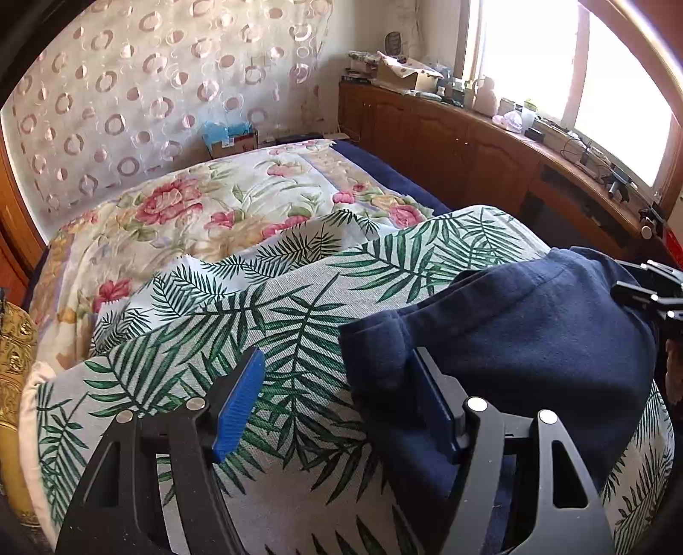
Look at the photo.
the spot at pixel (220, 436) distance from viewpoint:
2.5 in
the spot at pixel (157, 293) depth estimate:
16.0 in
camera-to-spot at pixel (336, 264) distance:
7.6 in
Euclidean distance the spot at pixel (328, 210) to the spot at pixel (289, 262):
10.5 in
the spot at pixel (171, 285) depth:
16.7 in
depth to the spot at pixel (289, 262):
19.8 in
less depth (the spot at pixel (328, 210) vs the spot at pixel (291, 464)):
the spot at pixel (291, 464)
